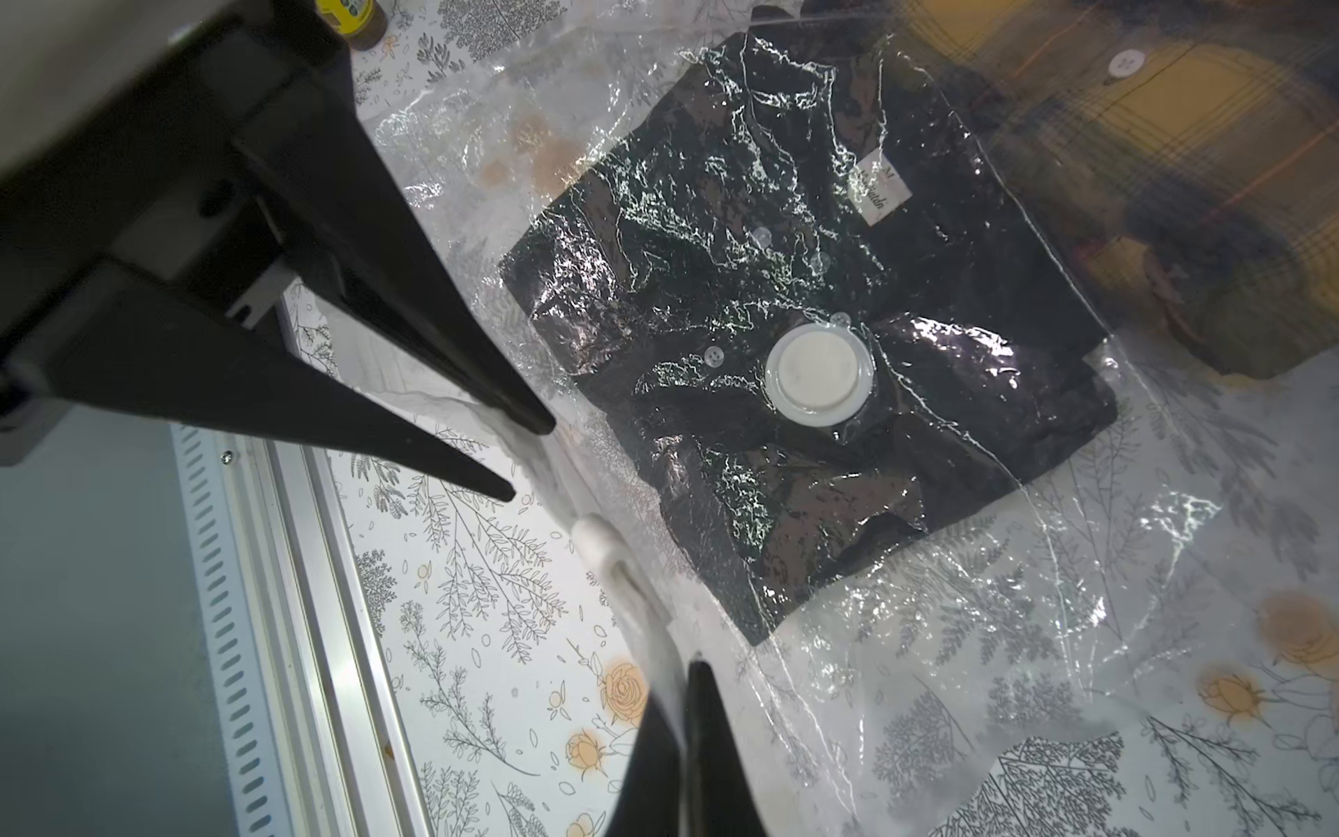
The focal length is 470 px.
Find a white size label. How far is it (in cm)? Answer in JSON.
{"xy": [881, 193], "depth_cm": 25.3}
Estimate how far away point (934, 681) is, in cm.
23.0
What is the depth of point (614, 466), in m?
0.287
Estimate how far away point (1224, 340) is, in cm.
19.9
